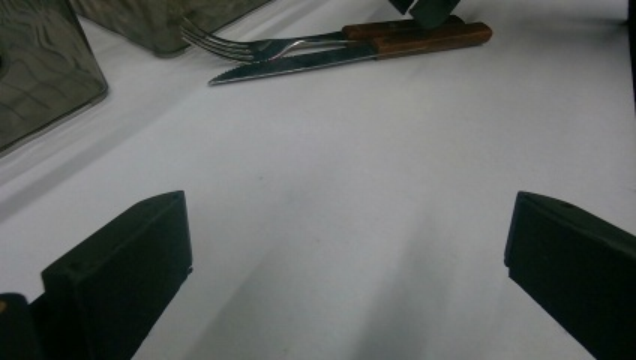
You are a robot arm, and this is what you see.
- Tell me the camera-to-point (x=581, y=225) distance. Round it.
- 7 cm
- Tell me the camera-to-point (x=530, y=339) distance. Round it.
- 12 cm
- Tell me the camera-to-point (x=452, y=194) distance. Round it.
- 16 cm
